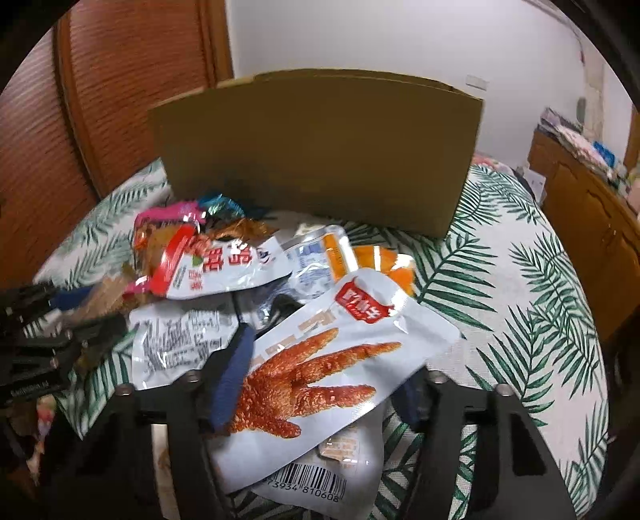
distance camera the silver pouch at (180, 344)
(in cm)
11.9
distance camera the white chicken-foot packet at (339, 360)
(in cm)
9.8
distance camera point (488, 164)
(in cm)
89.1
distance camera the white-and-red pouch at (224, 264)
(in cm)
15.2
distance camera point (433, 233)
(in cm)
18.7
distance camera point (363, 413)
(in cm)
8.3
